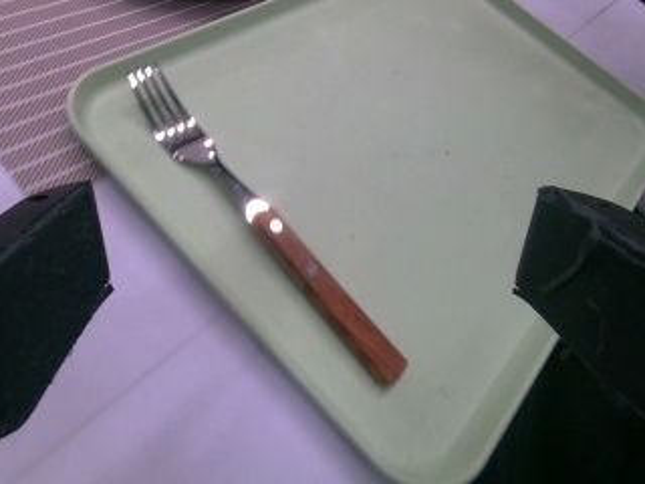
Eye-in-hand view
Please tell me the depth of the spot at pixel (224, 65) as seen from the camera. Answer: 0.265 m.
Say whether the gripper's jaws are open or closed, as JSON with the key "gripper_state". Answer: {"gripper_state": "open"}
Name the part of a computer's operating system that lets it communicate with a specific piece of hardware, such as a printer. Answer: A device driver
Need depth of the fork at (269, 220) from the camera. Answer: 0.218 m.
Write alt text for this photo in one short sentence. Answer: A fork with a wooden handle lies on a pale green tray between two dark gripper jaws.
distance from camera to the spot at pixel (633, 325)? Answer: 0.067 m.
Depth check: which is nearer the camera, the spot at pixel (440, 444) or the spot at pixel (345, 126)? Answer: The spot at pixel (440, 444).
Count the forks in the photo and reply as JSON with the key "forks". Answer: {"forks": 1}
